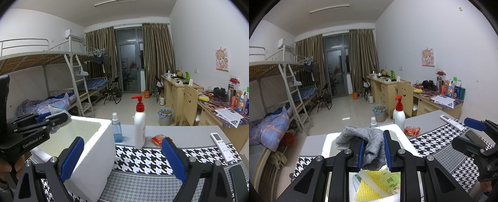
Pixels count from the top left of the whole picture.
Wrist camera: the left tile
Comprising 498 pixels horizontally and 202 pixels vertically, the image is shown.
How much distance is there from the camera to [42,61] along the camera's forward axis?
156.8cm

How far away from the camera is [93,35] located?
3.485 metres

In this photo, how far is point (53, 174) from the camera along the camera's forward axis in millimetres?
47

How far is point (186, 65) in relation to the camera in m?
2.195

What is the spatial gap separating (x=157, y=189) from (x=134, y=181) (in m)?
0.074

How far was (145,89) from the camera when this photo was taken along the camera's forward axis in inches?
152.84

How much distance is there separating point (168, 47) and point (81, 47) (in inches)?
128.78

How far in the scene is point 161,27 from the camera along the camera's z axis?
2926 mm

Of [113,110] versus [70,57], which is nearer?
[70,57]

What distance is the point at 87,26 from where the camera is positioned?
3.421 metres

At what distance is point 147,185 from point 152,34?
13.196ft

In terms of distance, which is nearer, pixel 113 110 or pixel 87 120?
pixel 87 120

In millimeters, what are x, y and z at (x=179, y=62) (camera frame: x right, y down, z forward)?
(1716, -1228, 2766)

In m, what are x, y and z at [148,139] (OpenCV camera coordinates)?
(0.104, 0.161, 0.412)

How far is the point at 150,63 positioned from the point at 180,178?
377.7cm

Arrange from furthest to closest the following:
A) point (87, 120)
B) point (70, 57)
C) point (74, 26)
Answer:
point (74, 26) > point (70, 57) > point (87, 120)

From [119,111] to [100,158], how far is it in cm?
231.6

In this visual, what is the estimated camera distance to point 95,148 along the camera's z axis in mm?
181

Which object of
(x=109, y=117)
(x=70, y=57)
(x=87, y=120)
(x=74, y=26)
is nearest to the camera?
(x=87, y=120)

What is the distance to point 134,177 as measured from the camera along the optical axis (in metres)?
0.241

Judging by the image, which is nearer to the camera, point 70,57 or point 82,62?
point 70,57

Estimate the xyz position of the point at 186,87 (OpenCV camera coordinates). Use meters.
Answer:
(0.739, -0.170, 1.064)

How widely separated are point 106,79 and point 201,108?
3258 mm
